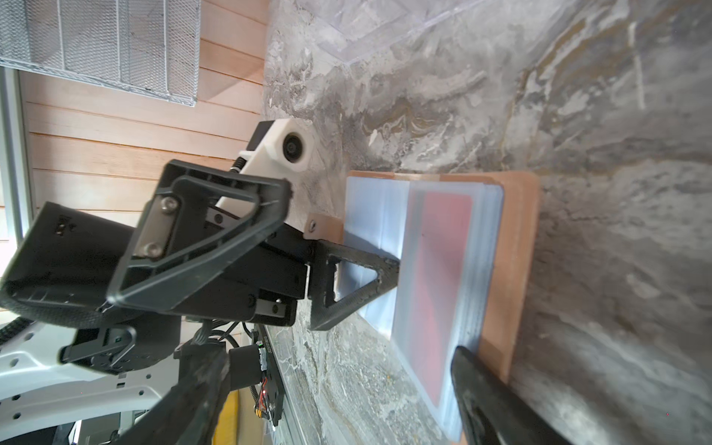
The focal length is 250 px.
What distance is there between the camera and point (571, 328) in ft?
0.312

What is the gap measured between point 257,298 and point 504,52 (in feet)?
0.613

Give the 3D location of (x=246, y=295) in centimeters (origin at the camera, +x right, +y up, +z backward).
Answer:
(-6.7, -4.2, -14.8)

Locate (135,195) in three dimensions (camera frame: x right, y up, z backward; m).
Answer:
(-0.511, 0.058, -0.543)

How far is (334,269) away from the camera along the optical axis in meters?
0.201

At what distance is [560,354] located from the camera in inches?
3.85

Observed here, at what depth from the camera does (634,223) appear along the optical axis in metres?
0.083

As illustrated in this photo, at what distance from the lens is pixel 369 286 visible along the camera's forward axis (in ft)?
0.552

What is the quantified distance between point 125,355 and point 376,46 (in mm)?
307

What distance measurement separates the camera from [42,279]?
0.129m

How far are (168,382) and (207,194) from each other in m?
0.366

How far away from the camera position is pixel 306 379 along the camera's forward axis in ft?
0.980

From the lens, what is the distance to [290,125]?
182 mm

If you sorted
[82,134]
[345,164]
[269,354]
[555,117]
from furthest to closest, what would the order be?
[82,134]
[269,354]
[345,164]
[555,117]

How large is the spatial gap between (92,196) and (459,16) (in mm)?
733

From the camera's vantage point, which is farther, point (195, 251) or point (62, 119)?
point (62, 119)

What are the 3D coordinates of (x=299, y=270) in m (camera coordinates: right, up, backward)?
(-0.046, -0.035, -0.198)

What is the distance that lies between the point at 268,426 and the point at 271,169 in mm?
450

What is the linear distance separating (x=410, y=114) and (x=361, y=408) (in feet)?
0.690

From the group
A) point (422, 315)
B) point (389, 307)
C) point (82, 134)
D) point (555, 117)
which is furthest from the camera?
point (82, 134)

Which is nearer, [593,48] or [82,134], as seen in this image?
[593,48]

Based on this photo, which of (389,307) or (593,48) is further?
(389,307)

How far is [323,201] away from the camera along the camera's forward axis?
0.889ft
